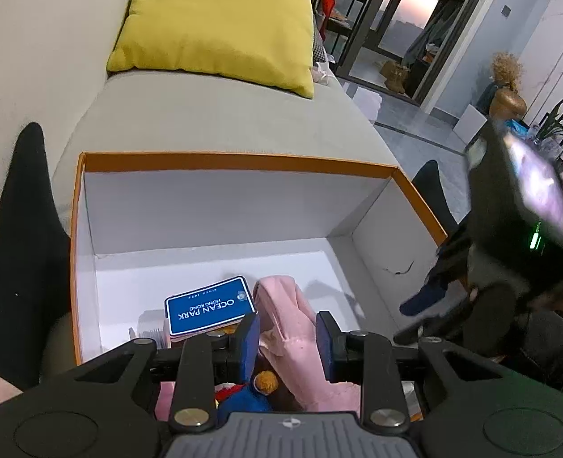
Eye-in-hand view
Q: distance between point x=461, y=103 and point x=157, y=310? (in cm) A rough figure will do.
The distance is about 285 cm.
Q: distance between point x=454, y=16 and point x=70, y=71? (in cm) A rough figure will do.
The distance is about 303 cm.
Q: distance between point x=56, y=275 and point x=265, y=169? (in cm) A rough figure will do.
The distance is about 19 cm.
Would you say point x=461, y=103 or point x=78, y=114 is farther from the camera?
Point x=461, y=103 is further.
how about point x=70, y=71, is it farther than 90 cm from the camera
No
Under 10 cm from the camera, point x=56, y=275?
No
depth of point x=454, y=16
(in cm) A rough figure will do.
The camera is 219 cm from point x=454, y=16.
